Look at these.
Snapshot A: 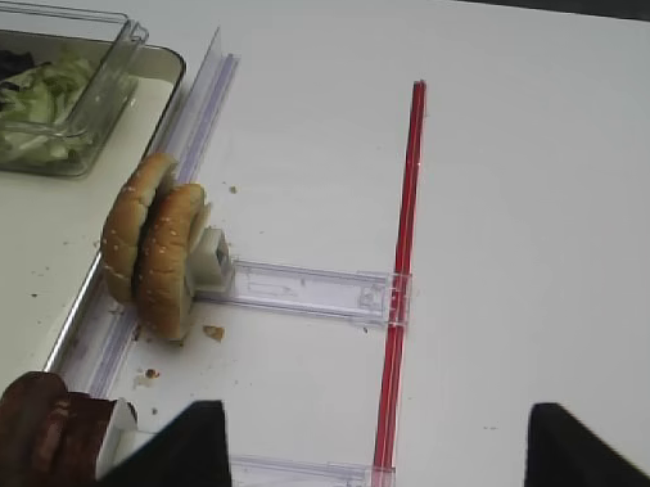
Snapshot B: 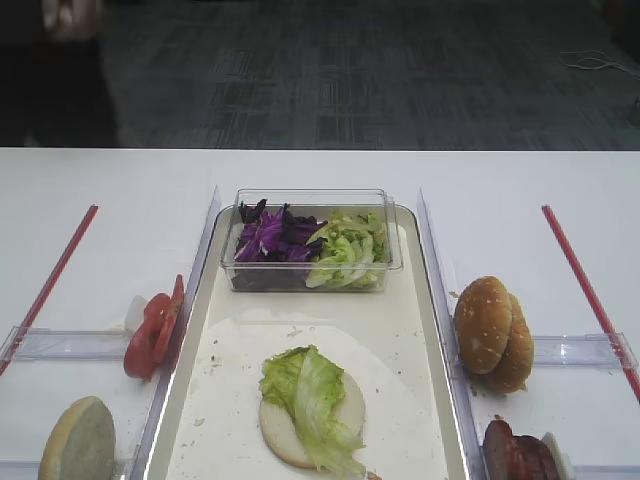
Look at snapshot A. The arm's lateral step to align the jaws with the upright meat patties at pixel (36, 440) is 14.9 cm to the left.
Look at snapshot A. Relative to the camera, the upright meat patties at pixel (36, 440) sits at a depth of 27.7 cm.
